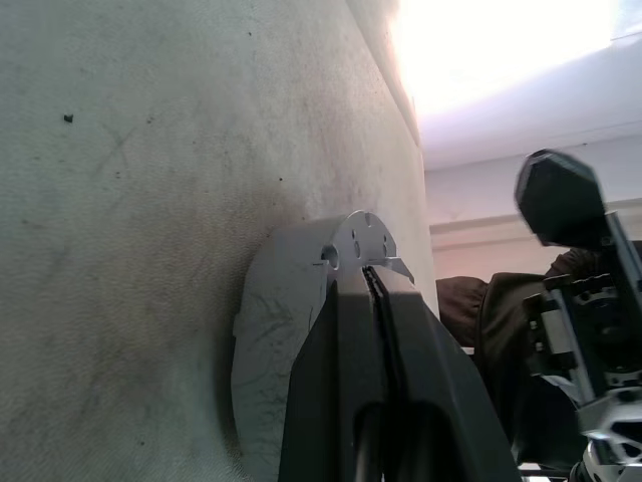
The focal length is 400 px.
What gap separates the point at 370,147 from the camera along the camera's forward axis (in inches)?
13.44

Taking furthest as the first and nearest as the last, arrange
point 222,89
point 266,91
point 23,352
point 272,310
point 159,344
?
point 266,91 > point 222,89 > point 272,310 > point 159,344 > point 23,352

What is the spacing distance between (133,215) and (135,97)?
30mm

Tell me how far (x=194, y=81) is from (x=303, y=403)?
102 millimetres

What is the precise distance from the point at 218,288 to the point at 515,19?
1.16 meters

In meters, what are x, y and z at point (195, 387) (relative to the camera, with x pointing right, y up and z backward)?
(-0.033, -0.037, -0.102)

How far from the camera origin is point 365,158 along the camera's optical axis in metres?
0.32

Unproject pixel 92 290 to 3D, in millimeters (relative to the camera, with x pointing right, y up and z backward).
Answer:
(-45, -9, -77)

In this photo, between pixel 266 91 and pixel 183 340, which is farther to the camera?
pixel 266 91

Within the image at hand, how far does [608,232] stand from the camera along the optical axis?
179 millimetres

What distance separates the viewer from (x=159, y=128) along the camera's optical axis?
10.3cm

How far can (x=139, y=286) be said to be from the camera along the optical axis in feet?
0.29

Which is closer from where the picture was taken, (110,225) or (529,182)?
(110,225)

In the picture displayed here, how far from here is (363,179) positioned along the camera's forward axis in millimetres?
302

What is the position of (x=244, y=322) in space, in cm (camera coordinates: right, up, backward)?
(-2.3, -2.4, -11.6)

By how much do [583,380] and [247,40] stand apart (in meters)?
0.20

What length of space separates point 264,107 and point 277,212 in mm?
43

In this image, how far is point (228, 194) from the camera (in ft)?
0.42

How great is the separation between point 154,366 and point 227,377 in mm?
31

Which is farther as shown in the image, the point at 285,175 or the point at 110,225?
the point at 285,175

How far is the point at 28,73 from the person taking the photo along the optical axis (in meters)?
0.07

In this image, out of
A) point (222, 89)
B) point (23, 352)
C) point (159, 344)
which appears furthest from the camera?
point (222, 89)

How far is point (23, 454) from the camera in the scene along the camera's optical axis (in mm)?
62
